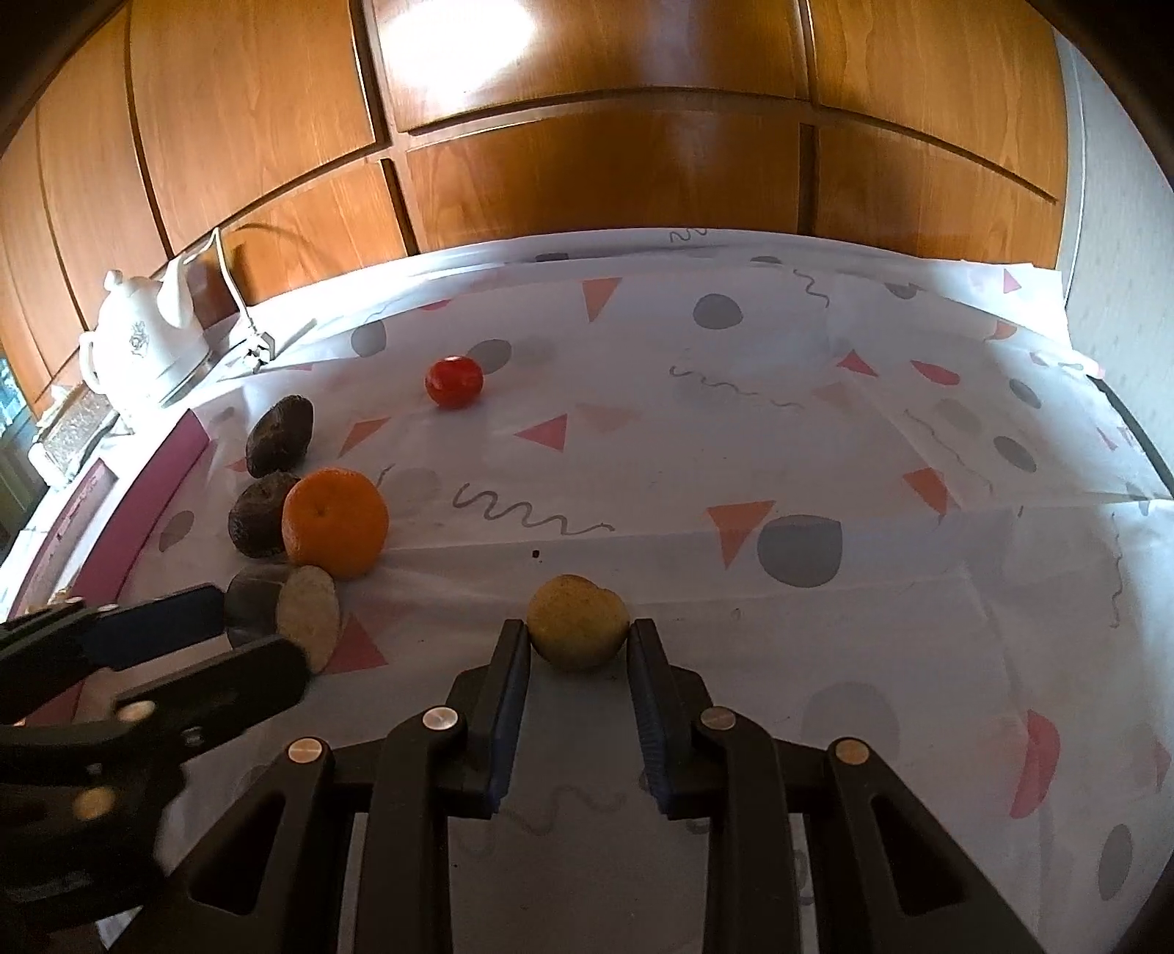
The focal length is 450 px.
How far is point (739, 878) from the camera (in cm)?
4.2
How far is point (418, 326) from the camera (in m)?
0.268
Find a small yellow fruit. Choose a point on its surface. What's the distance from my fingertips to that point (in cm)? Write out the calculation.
Where the fingertips would meet: at (580, 636), depth ≈ 12.9 cm
Small yellow fruit: at (578, 621), depth ≈ 11.1 cm
Ahead = object depth − fingertip depth = 11.1 − 12.9 = -1.8 cm
Right of the fingertips ≈ -0.1 cm
Down from the fingertips ≈ -0.9 cm
Total distance = √(ahead² + right² + down²) = √((-1.8)² + (-0.1)² + (-0.9)²) = 2.0 cm
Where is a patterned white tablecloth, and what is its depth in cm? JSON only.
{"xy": [808, 456], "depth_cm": 16.6}
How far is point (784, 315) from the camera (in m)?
0.229
